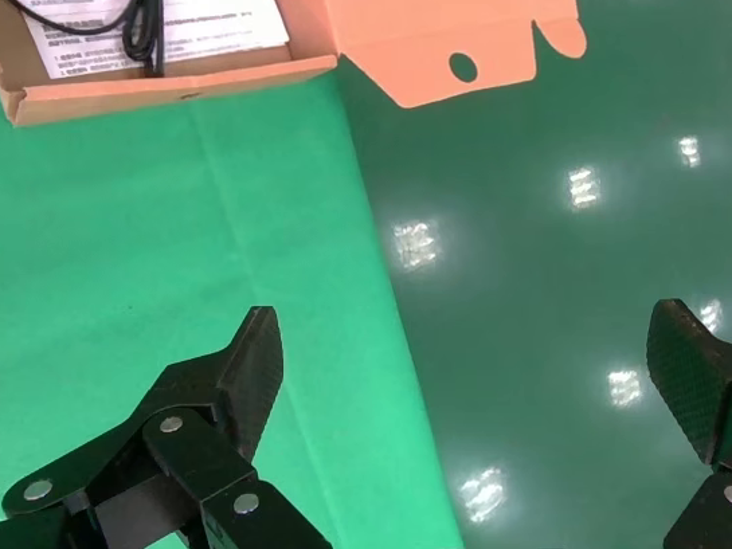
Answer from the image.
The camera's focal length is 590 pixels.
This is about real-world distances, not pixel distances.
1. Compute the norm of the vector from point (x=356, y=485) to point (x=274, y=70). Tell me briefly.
The Euclidean distance from point (x=356, y=485) to point (x=274, y=70) measures 0.286 metres.
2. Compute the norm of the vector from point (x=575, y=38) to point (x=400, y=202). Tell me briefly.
The Euclidean distance from point (x=575, y=38) to point (x=400, y=202) measures 0.242 metres.
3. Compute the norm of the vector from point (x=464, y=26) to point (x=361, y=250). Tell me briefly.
The Euclidean distance from point (x=464, y=26) to point (x=361, y=250) measures 0.182 metres.
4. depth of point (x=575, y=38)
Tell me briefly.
The image puts point (x=575, y=38) at a depth of 0.526 metres.
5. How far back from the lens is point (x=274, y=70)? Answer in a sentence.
Seen from the camera, point (x=274, y=70) lies at a depth of 0.349 metres.
